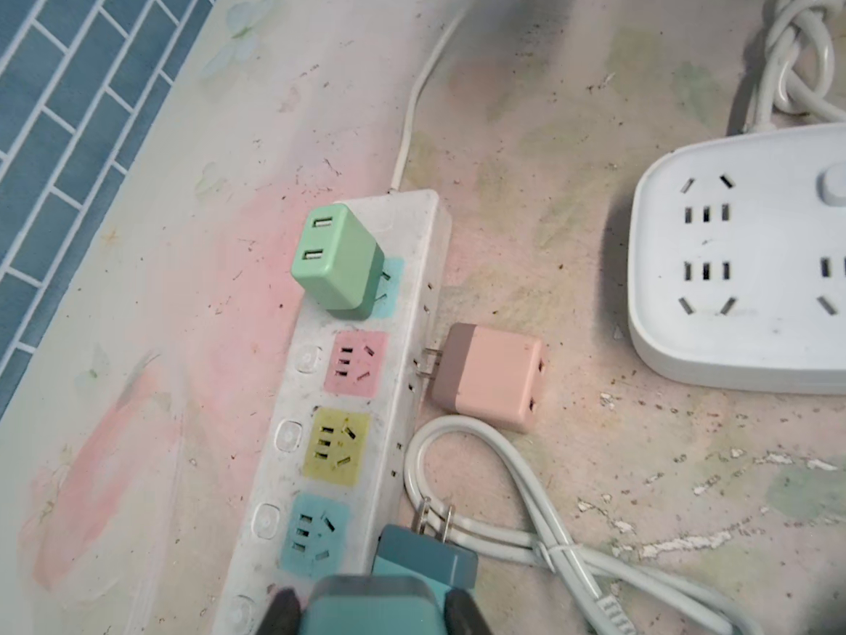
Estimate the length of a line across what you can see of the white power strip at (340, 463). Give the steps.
True span: about 8.1 cm
Endpoints: (265, 442), (402, 480)
Span in pixels = sqrt((402 - 265)^2 + (480 - 442)^2) = 142 px
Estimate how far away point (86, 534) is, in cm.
36.9
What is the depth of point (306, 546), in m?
0.241
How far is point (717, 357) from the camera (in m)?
0.186
